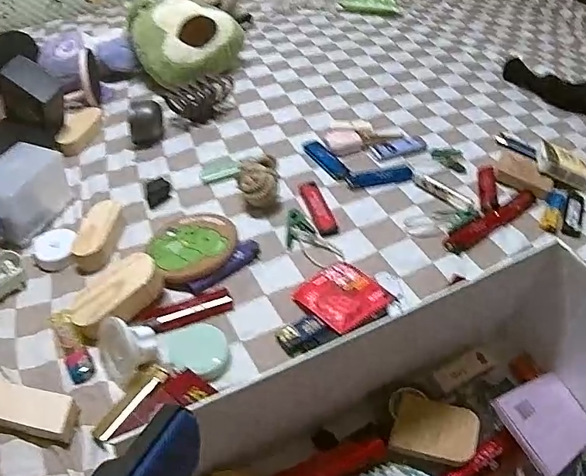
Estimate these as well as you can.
Camera-to-spot at (226, 228) range? Measure in inches. Tell me briefly.
The depth at the spot at (226, 228) is 18.6 inches.
From the camera, how far is the spot at (178, 152)? Measure in inches. Answer in a sentence.
The z-distance from the camera to the spot at (178, 152) is 23.7 inches.
Checking: how far is the spot at (224, 214) from my camera right now? Measure in inches. Answer in a sentence.
The estimated depth of the spot at (224, 214) from the camera is 20.1 inches.
How far would I have to move to get from the spot at (224, 214) to the bed located at (412, 81) in a straight line? Measure in inches. Reply in plain English.
Straight-line distance, the spot at (224, 214) to the bed located at (412, 81): 17.0 inches.
The plush avocado toy located at (183, 40) — depth? Measure in inches. Answer in a sentence.
The plush avocado toy located at (183, 40) appears at a camera distance of 26.8 inches.
Report the depth value at the bed located at (412, 81). Measure in inches. Answer in a sentence.
Measured from the camera, the bed located at (412, 81) is 29.7 inches away.
Report the depth value at the spot at (439, 344). Measure in inches. Answer in a sentence.
Measured from the camera, the spot at (439, 344) is 12.1 inches away.
